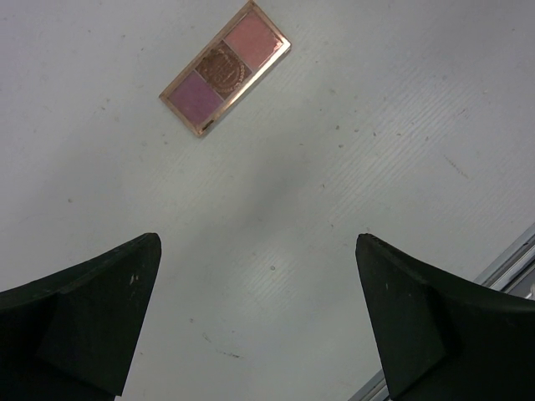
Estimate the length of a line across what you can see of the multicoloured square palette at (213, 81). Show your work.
Physical size ≈ 10.5 cm
Opposite edges: (178, 116), (272, 23)
Apparent size = sqrt((272 - 178)^2 + (116 - 23)^2) = 132 px
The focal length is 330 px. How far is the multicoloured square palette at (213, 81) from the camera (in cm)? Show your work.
Depth = focal length * physical size / apparent size = 330 * 10.5 / 132 = 26.2 cm
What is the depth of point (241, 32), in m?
0.26
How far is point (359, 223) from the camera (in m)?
0.29
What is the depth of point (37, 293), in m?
0.08
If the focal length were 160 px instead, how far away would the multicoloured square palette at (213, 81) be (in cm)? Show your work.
Depth = focal length * physical size / apparent size = 160 * 10.5 / 132 = 12.7 cm
